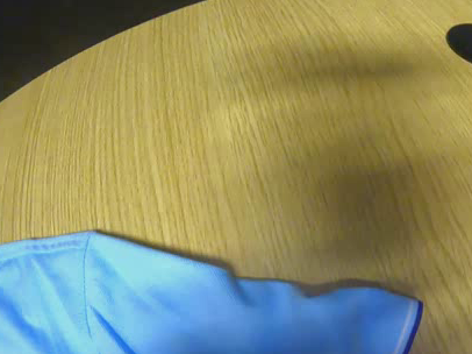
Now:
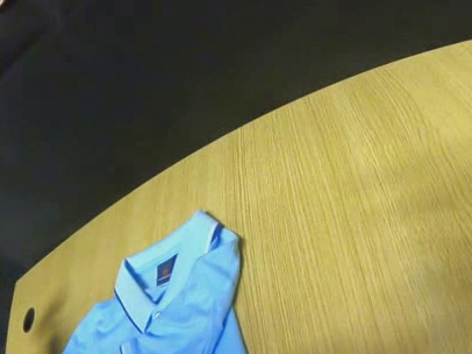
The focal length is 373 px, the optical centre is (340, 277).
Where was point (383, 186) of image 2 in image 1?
[261, 192]
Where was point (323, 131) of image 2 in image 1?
[166, 67]
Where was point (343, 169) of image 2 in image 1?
[186, 145]
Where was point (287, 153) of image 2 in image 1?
[100, 107]
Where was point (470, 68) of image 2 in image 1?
out of view
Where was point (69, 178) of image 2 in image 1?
out of view
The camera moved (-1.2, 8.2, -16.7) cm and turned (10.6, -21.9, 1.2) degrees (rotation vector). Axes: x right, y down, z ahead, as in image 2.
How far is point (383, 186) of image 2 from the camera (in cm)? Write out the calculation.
Same point in image 1: (261, 192)
Lens distortion: too large to triangulate
Estimated depth ≈ 33.1 cm
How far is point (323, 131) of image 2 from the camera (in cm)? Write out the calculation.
Same point in image 1: (166, 67)
Lens distortion: too large to triangulate
Estimated depth ≈ 39.8 cm
